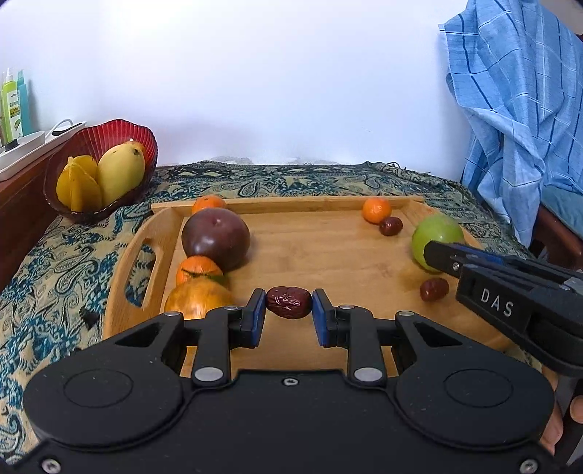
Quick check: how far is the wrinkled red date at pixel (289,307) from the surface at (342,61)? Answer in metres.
0.567

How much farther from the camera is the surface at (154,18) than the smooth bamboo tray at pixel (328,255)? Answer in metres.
0.119

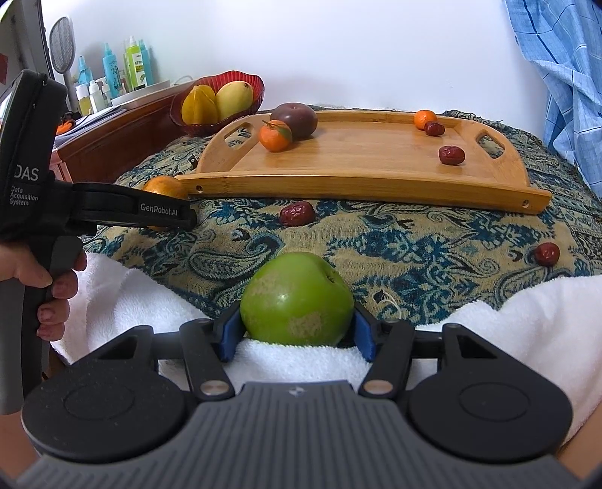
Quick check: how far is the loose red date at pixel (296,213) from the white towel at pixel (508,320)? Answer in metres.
0.167

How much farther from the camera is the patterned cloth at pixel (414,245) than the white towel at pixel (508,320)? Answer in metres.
0.084

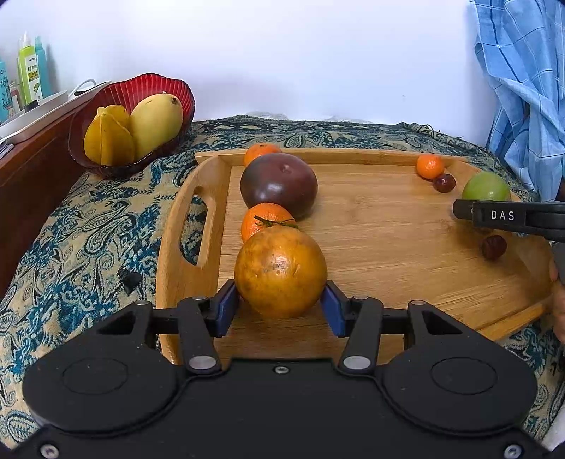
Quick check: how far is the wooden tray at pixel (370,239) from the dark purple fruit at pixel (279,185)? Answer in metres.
0.088

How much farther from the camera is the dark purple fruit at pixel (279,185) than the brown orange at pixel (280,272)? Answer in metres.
0.073

